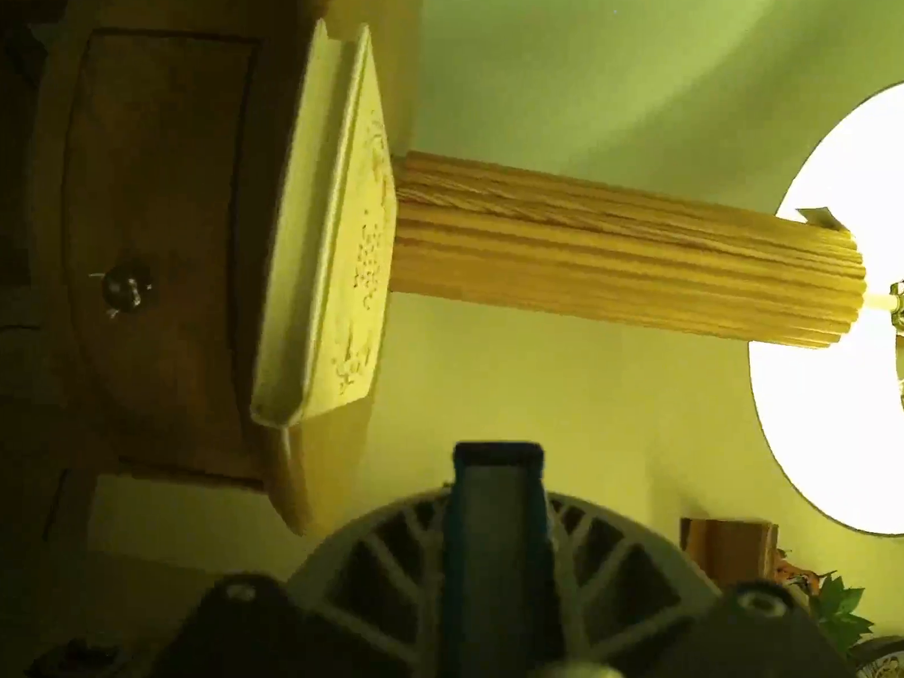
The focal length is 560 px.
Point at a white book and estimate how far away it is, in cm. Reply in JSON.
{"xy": [326, 279], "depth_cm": 17.3}
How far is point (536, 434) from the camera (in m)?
1.283
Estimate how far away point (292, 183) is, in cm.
17.0
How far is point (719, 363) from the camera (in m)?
1.412
